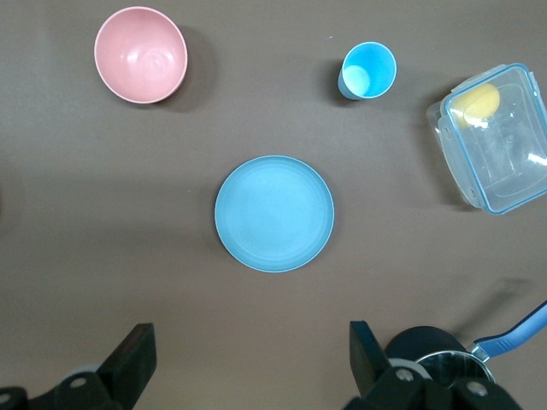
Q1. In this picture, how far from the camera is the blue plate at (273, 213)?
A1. It's 56.9cm away.

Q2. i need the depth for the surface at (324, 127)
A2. I'd say 55.2cm.

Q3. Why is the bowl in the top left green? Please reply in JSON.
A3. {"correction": "The bowl in the top left is pink, not green."}

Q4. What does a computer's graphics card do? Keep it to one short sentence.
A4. It processes and produces the images shown on the screen.

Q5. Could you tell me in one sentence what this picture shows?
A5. A view from above of some kitchenware on a plain grey-brown surface, with dark gripper parts along the bottom edge.

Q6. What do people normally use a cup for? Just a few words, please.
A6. Holding drinks

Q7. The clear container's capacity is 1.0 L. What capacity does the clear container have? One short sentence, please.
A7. The clear container has a capacity of 1.0 L.

